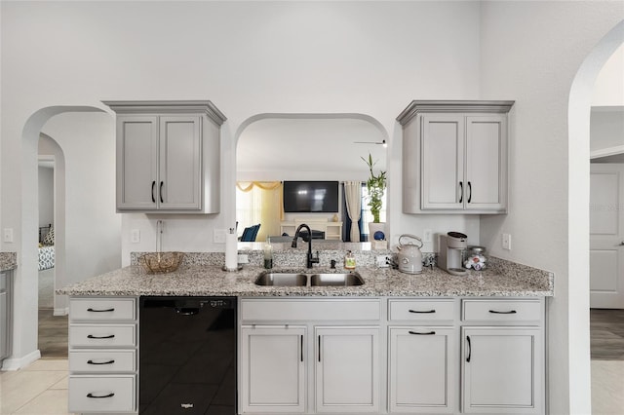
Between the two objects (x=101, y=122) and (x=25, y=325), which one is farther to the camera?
(x=101, y=122)

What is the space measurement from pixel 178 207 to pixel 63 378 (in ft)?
5.61

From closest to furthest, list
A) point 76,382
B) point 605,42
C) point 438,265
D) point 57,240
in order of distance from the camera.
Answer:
point 605,42, point 76,382, point 438,265, point 57,240

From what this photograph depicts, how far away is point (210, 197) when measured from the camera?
7.69 ft

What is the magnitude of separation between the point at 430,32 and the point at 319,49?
94cm

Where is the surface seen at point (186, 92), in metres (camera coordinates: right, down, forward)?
(-1.05, -0.97, 2.58)

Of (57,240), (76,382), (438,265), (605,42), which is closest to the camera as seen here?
(605,42)

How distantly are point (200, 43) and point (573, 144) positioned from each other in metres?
2.74

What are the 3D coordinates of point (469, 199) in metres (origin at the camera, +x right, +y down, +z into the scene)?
(1.14, -0.06, 2.22)

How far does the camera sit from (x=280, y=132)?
545cm

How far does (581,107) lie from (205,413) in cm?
279

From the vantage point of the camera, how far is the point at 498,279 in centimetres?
214

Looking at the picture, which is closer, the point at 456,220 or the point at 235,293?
the point at 235,293

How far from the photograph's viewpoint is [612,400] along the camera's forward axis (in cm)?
223

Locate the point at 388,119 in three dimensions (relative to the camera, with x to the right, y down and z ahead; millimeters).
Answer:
(636, -733, 2553)

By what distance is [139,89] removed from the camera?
101 inches

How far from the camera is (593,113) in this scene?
11.7 ft

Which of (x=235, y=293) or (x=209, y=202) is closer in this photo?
(x=235, y=293)

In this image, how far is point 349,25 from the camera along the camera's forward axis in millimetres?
2562

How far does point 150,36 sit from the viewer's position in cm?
258

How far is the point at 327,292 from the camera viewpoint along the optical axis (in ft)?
6.06

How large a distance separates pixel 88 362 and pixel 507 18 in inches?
143

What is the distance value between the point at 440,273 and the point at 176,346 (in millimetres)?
1863
